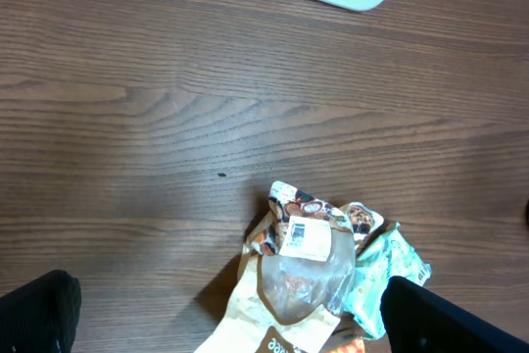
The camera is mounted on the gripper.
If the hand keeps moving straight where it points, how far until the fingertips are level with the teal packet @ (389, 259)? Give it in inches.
8.0 inches.
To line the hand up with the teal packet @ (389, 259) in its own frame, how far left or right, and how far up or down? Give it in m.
0.177 metres to the right; 0.162 metres down.
